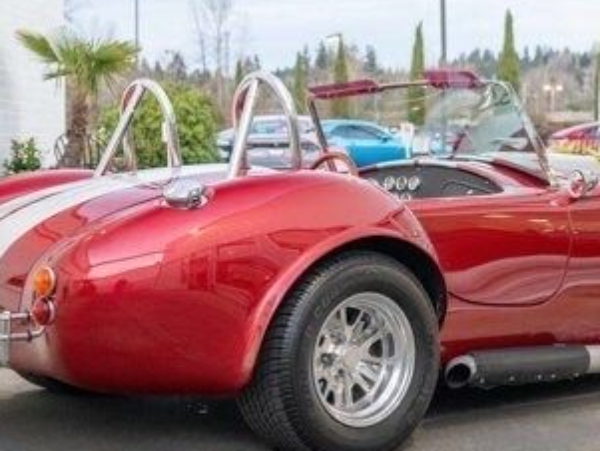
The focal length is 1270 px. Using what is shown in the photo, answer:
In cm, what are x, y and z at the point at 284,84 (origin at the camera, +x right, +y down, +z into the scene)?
(-6, -51, 461)

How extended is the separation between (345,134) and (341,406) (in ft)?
5.74

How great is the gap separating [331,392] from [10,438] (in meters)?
1.25

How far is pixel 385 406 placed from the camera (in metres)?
4.37

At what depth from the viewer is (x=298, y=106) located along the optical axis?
17.0ft

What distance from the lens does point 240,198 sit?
4.09 m

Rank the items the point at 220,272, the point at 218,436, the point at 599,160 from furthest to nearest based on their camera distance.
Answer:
the point at 599,160
the point at 218,436
the point at 220,272

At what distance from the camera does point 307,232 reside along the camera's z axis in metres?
4.13

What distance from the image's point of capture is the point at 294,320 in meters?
4.08

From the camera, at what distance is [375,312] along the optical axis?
14.4 ft

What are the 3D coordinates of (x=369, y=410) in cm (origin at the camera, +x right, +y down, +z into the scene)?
(24, 64, 436)

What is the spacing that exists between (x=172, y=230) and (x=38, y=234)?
0.54 meters

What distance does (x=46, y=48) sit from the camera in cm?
1249

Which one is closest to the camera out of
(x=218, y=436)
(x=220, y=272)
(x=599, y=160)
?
(x=220, y=272)

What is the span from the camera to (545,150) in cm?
528

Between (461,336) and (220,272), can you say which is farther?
(461,336)

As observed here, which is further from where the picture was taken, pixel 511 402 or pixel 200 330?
pixel 511 402

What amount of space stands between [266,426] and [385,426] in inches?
16.7

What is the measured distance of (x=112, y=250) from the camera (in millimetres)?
3907

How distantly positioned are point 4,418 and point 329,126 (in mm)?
1854

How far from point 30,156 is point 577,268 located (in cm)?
842

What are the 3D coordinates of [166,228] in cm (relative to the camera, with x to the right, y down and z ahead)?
(-41, 1, 395)
